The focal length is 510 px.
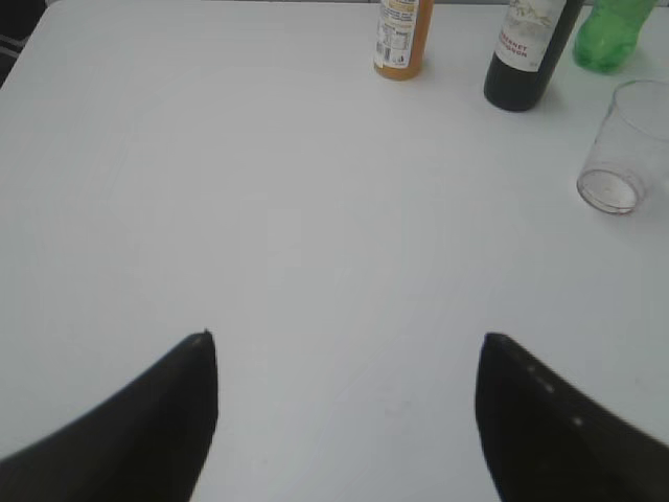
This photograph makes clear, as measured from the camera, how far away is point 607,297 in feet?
1.259

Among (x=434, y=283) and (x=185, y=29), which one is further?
(x=185, y=29)

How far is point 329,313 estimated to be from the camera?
367 millimetres

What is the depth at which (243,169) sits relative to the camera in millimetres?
454

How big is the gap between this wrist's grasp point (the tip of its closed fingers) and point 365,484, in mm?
208

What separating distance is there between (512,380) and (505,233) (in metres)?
0.340

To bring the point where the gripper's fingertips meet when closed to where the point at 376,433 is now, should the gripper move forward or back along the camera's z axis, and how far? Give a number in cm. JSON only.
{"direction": "forward", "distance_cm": 19.4}

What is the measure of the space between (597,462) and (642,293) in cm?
37.5

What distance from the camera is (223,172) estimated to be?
451 millimetres

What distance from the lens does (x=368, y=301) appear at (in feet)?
1.226

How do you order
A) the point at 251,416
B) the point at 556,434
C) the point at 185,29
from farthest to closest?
the point at 185,29
the point at 251,416
the point at 556,434

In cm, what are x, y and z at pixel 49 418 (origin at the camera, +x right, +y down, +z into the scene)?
(-17.2, 10.9, 30.9)

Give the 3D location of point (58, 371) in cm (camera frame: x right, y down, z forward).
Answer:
(-17.7, 8.6, 32.7)

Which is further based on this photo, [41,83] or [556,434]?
[41,83]

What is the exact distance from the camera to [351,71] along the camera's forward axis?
0.563 meters

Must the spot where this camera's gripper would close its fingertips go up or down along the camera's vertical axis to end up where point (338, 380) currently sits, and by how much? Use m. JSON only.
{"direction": "down", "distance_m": 0.061}

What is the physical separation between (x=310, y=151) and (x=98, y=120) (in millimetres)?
196

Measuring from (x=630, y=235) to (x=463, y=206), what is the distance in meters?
0.136

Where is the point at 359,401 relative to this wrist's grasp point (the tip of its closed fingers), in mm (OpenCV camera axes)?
(12, 72, 207)

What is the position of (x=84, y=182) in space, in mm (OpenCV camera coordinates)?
(-209, -44, 426)

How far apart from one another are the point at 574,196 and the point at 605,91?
0.185 m

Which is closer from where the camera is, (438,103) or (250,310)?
(250,310)

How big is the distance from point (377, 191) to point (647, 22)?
49.4 cm

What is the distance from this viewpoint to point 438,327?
0.362 m

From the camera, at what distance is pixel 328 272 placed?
0.390 meters

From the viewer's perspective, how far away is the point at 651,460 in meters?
0.070

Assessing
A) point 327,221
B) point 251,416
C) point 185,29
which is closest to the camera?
point 251,416
